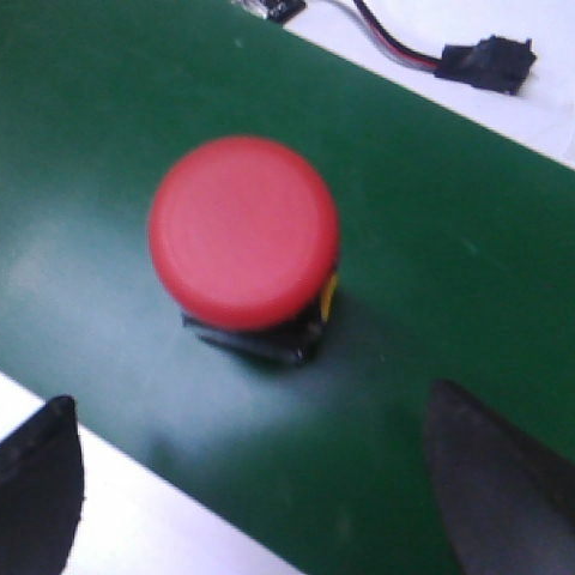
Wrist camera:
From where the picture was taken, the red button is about 10.4cm away.
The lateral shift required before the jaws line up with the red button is 0.3cm left.
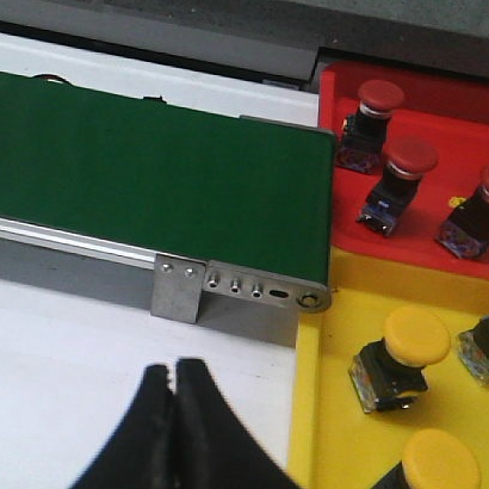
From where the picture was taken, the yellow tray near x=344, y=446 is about 36.9cm away.
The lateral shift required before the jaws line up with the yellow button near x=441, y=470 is 12.8cm right.
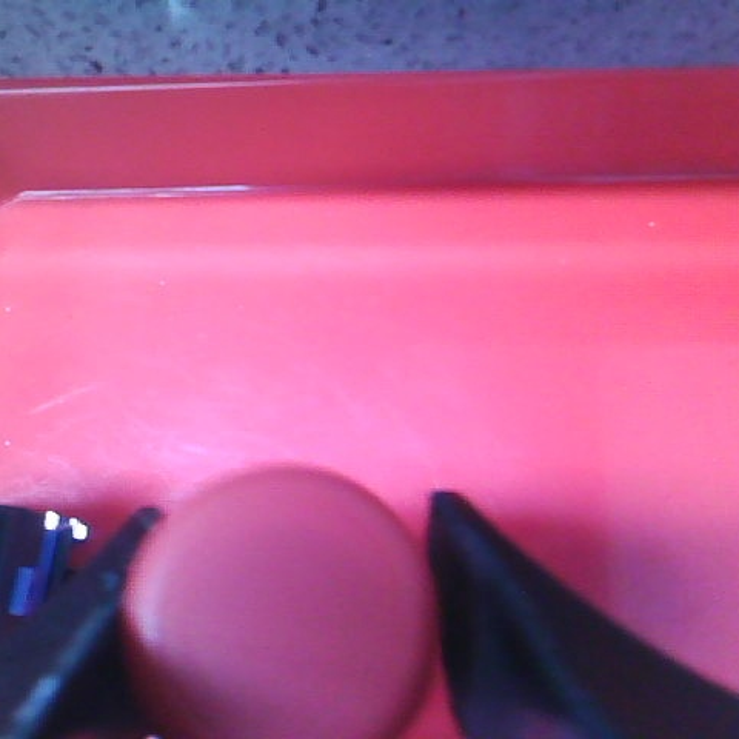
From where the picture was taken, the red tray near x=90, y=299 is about 19.2cm away.
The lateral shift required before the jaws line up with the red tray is 5.4cm left.
